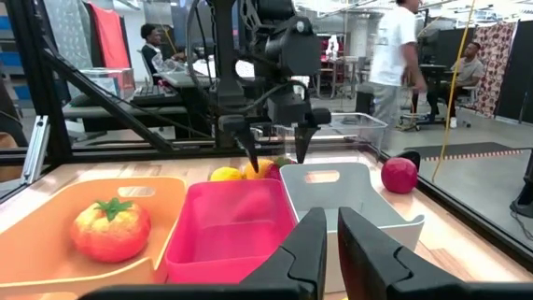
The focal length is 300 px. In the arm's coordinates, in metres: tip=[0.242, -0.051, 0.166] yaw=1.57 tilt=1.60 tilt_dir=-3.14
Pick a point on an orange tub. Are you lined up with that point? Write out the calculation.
Orange tub: pixel (49, 256)
Going straight down, the gripper lands: below the picture
Gap right in the picture ≈ -0.279 m
Gap up in the picture ≈ 0.176 m
Picture right, in the arm's axes = (cos(yaw), sin(yaw)) = (cos(1.57), sin(1.57)) = (0.001, 1.000)
Picture up, in the arm's axes = (-sin(yaw), cos(yaw)) = (-1.000, 0.001)
Move = gap right * picture right + gap up * picture up = -0.279 * (0.001, 1.000) + 0.176 * (-1.000, 0.001) = (-0.176, -0.279) m
Goal = tip + move = (0.242, -0.051) + (-0.176, -0.279) = (0.066, -0.330) m
Distance to move = sqrt((-0.176)^2 + (-0.279)^2) = 0.330 m
Lined up (within 0.02 m)? 0.330 >= 0.02, so no
